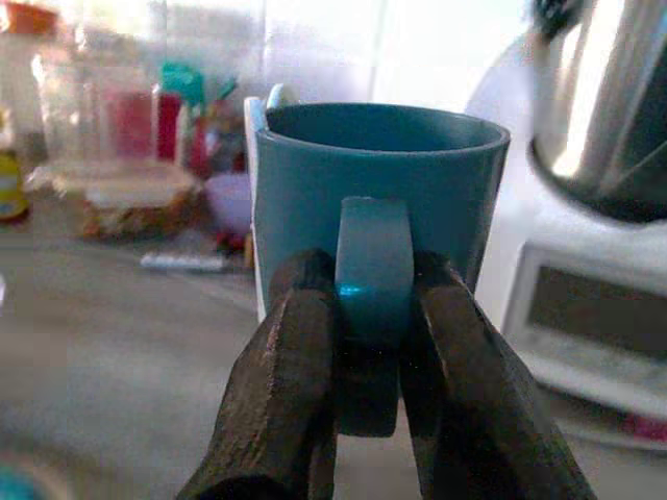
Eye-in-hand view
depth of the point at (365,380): 8 centimetres
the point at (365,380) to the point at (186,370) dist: 22 centimetres
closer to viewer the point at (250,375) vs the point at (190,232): the point at (250,375)
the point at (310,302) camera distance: 7 centimetres
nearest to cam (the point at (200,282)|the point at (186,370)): the point at (186,370)
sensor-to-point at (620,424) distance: 26 centimetres
